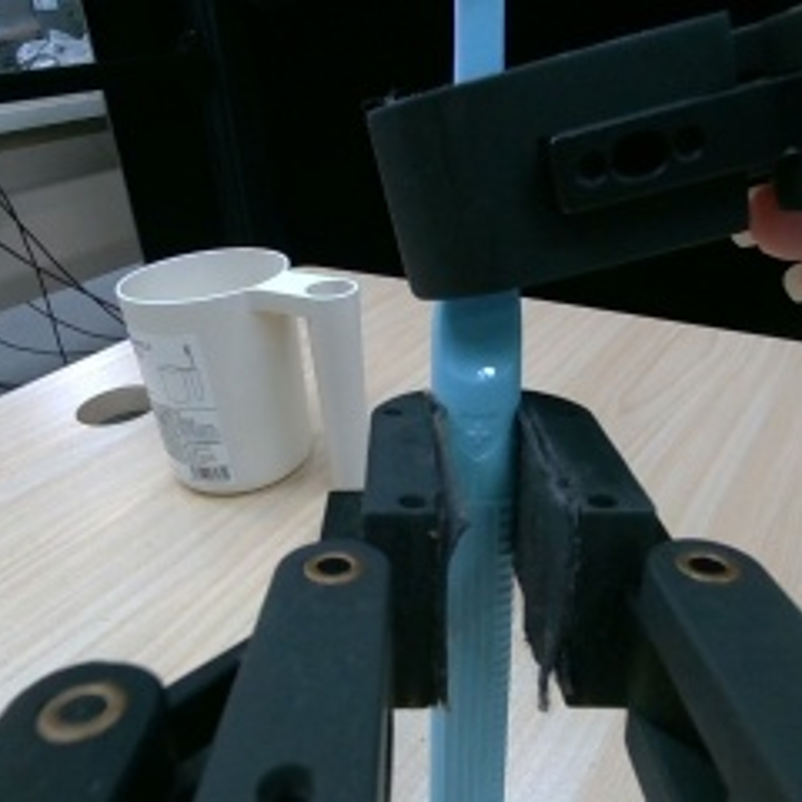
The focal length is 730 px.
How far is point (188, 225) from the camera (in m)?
1.36
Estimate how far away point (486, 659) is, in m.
0.10
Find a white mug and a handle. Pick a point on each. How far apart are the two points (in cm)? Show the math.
White mug: at (212, 302), depth ≈ 29.0 cm
Handle: at (315, 295), depth ≈ 28.7 cm
Offset in the image plane ≈ 4.2 cm
Depth offset = 29.0 - 28.7 = 0.3 cm
Distance = sqrt(offset in the image plane^2 + depth offset^2) = sqrt(4.2^2 + 0.3^2) = 4.2 cm
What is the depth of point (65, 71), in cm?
104.9
